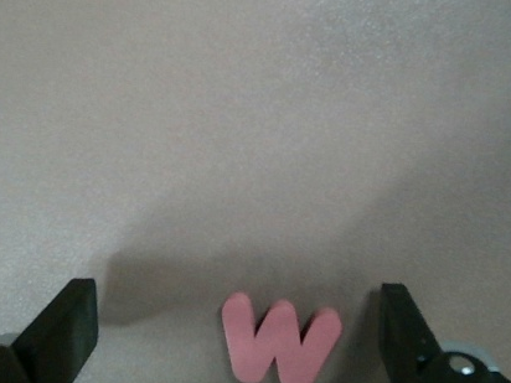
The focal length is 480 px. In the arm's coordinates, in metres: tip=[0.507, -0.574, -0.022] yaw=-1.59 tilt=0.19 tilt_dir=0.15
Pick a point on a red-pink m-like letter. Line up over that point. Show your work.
Red-pink m-like letter: pixel (279, 342)
Where the gripper would land: (239, 305)
Error right in the image ≈ 0.014 m
Error up in the image ≈ -0.005 m
Image right, in the arm's axes = (cos(yaw), sin(yaw)) = (cos(-1.59), sin(-1.59)) = (-0.019, -1.000)
Image up, in the arm's axes = (-sin(yaw), cos(yaw)) = (1.000, -0.019)
Move = error right * image right + error up * image up = 0.014 * (-0.019, -1.000) + (-0.005) * (1.000, -0.019) = (-0.005, -0.014) m
Target = tip + move = (0.507, -0.574) + (-0.005, -0.014) = (0.502, -0.588) m
Distance to move = sqrt((-0.005)^2 + (-0.014)^2) = 0.015 m
Lined up before moving (within 0.02 m)? 0.015 < 0.02, so yes
